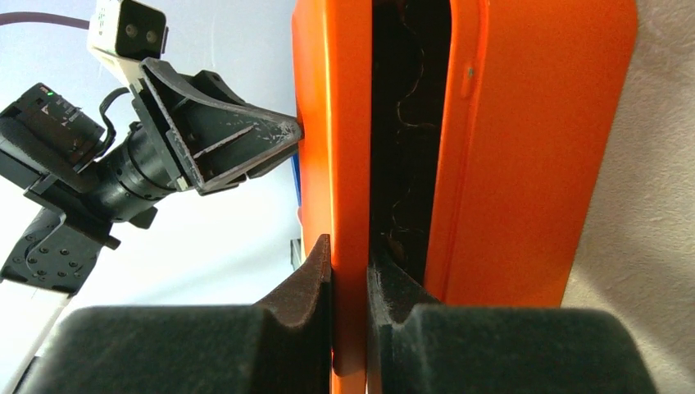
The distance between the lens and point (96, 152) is 29 cm.
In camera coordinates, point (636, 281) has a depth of 11 cm.
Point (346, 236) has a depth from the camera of 10 cm.
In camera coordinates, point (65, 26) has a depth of 43 cm.
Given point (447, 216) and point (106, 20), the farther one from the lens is point (106, 20).
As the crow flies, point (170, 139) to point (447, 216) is 22 cm.
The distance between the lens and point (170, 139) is 25 cm.
